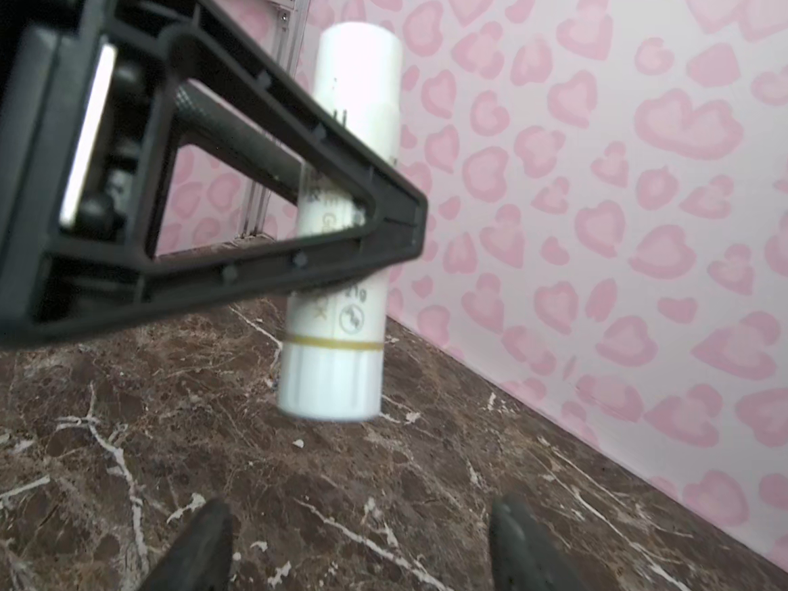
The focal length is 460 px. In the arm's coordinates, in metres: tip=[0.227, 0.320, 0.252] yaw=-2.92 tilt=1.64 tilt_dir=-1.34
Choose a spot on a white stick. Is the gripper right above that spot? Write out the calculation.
White stick: at (332, 369)
Going straight down, the gripper lands: below the image
Gap right in the image ≈ -0.008 m
Gap up in the image ≈ 0.013 m
Image right, in the arm's axes = (cos(yaw), sin(yaw)) = (cos(-2.92), sin(-2.92)) = (-0.976, -0.220)
Image up, in the arm's axes = (-sin(yaw), cos(yaw)) = (0.220, -0.976)
Move = gap right × image right + gap up × image up = -0.008 × (-0.976, -0.220) + 0.013 × (0.220, -0.976) = (0.011, -0.011) m
Target = tip + move = (0.227, 0.320) + (0.011, -0.011) = (0.238, 0.309) m
Length of the move = √(0.011² + (-0.011)²) = 0.016 m
Lined up (within 0.02 m)? 0.016 < 0.02, so yes
